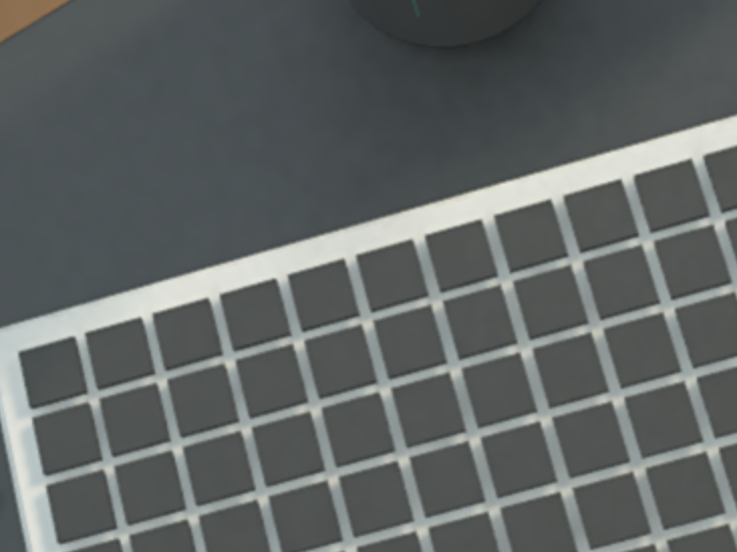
1. the camera and the keyboard at column 566, row 420 less than 200 millimeters apart? Reply YES or NO.
NO
2. the camera and the spot at column 75, row 47 less than 300 millimeters apart? Reply YES or NO.
NO
3. the camera and the spot at column 478, row 335 less than 260 millimeters apart? Reply YES or NO.
NO
